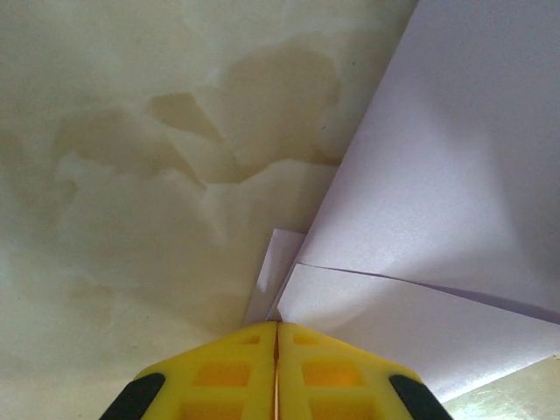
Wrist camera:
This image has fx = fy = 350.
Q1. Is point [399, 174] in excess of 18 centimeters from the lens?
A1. no

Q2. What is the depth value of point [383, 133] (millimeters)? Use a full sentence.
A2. Looking through the camera, point [383, 133] is about 77 millimeters away.

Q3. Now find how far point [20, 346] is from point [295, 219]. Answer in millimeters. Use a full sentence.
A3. From point [295, 219] to point [20, 346] it is 73 millimeters.

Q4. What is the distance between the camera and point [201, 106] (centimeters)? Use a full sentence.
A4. Relative to the camera, point [201, 106] sits at a depth of 7.2 centimeters.

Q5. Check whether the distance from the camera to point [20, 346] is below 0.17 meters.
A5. yes

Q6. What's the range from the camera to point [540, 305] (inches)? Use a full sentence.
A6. The estimated depth of point [540, 305] from the camera is 3.9 inches.

